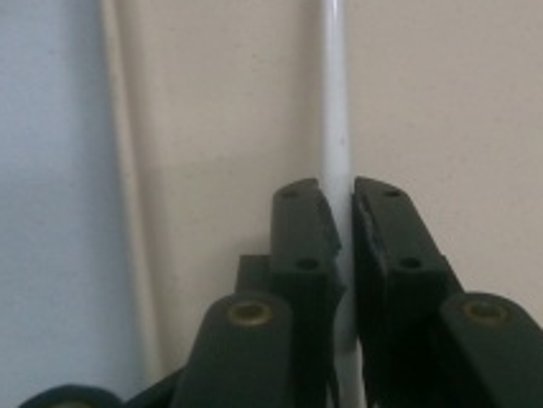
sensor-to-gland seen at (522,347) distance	gland not found
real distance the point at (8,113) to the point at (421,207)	0.095 m
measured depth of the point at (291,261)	0.080 m
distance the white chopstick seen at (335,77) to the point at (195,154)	0.042 m
